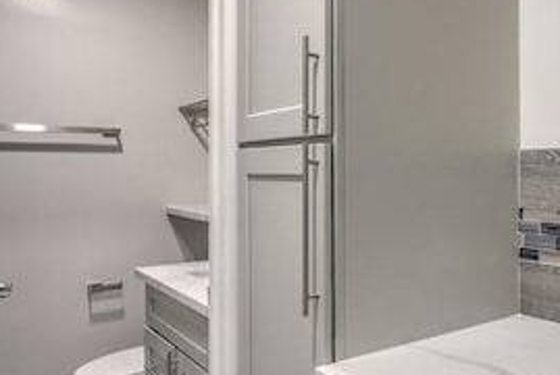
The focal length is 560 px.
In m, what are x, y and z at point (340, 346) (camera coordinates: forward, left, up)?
(1.25, -0.14, -0.36)

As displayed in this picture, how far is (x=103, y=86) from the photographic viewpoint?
3.21 meters

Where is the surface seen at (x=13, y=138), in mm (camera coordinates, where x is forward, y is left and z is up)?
(3007, 1213, 220)

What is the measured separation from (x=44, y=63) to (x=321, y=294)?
2.34m

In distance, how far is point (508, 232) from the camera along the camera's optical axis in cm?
151

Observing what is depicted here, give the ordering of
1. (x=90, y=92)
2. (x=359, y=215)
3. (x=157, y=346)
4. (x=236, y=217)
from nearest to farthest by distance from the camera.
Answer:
(x=359, y=215) < (x=236, y=217) < (x=157, y=346) < (x=90, y=92)

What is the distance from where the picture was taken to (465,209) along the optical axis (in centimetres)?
142

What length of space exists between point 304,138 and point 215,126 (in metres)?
0.47

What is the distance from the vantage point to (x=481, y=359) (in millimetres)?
1187

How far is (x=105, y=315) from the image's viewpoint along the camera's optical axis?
317 centimetres

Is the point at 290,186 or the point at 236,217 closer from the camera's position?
the point at 290,186

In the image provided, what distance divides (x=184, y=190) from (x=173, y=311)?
130 cm

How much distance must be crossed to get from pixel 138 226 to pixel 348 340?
2.18 metres

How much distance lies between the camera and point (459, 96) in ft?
4.68

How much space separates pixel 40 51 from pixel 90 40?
0.78ft

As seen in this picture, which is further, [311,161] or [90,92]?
[90,92]

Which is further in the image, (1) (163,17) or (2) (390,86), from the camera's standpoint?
(1) (163,17)

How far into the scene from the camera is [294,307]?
1364 millimetres

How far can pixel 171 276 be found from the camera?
8.33ft

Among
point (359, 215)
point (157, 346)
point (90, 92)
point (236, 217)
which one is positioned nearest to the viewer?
point (359, 215)

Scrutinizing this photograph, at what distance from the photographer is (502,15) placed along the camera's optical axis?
1.53 metres

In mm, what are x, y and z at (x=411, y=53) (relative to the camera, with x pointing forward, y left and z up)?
(1341, -323, 322)

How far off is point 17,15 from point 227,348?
214 cm
